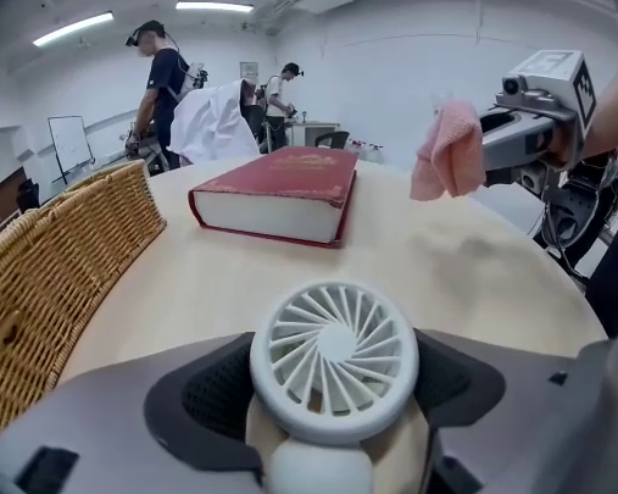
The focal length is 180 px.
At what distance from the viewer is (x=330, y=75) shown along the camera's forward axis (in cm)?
253.4

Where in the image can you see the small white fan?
(334,357)

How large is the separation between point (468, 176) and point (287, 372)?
0.187m

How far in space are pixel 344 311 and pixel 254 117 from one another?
36.25 inches

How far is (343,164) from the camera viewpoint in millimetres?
265

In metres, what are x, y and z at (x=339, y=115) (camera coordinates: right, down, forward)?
(0.490, -2.320, 2.791)

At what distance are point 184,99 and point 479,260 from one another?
4.164 ft

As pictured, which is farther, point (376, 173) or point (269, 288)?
point (376, 173)

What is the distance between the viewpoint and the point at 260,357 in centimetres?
7.8

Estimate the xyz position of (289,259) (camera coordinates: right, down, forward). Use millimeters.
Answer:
(-18, 11, 169)

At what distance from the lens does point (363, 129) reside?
256.7cm

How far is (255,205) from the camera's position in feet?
0.577

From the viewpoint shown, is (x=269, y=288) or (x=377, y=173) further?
(x=377, y=173)

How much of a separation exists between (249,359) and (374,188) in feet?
1.046

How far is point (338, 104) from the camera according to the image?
106.47 inches

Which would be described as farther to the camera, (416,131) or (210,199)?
(416,131)

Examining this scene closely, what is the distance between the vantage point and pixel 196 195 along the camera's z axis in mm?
190

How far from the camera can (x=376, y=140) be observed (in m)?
2.483
